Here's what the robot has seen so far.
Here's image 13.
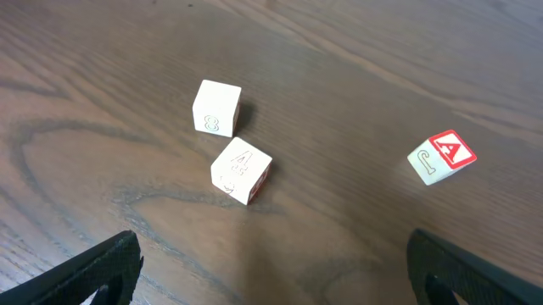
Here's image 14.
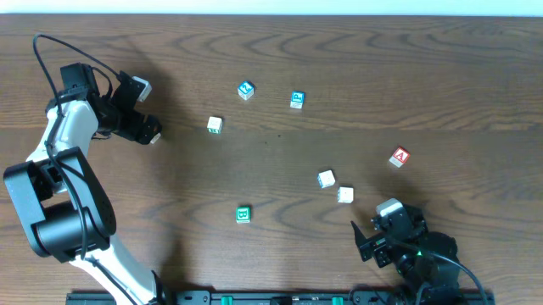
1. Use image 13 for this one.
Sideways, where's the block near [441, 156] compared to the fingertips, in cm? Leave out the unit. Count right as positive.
+13.1
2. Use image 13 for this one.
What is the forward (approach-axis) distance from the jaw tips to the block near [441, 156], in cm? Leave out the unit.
11.7
